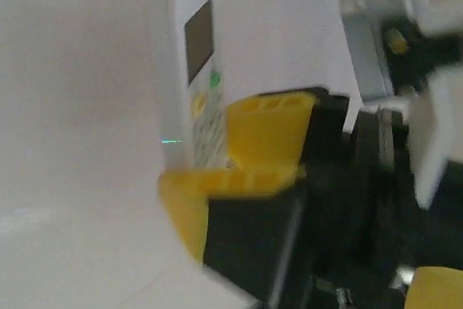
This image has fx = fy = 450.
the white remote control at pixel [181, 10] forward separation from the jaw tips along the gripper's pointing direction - 105 millimeters
